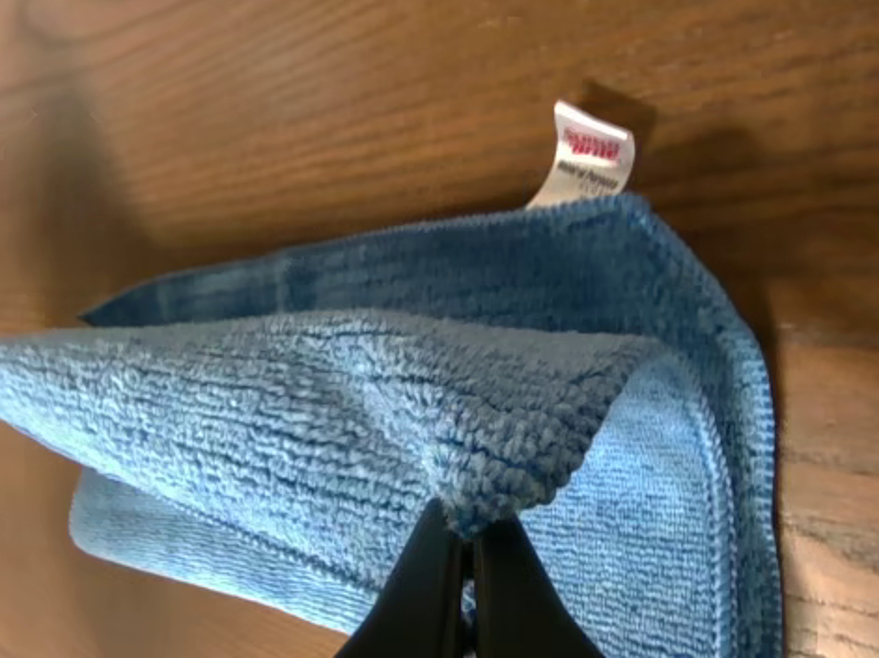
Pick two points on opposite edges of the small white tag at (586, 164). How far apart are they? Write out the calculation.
Physical size ≈ 1.8 cm
Edges: (556, 156), (627, 175)
Apparent size = √((627 - 556)² + (175 - 156)²) = 73 px
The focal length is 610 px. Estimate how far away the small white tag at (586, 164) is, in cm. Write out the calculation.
Distance from the camera = focal length · physical size / apparent size = 610 · 1.8 / 73 = 15.0 cm
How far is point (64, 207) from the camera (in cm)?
34.4
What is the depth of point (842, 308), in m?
0.119
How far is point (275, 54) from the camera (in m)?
0.221
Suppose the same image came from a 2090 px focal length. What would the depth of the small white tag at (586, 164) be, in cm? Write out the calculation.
Distance from the camera = focal length · physical size / apparent size = 2090 · 1.8 / 73 = 51.5 cm
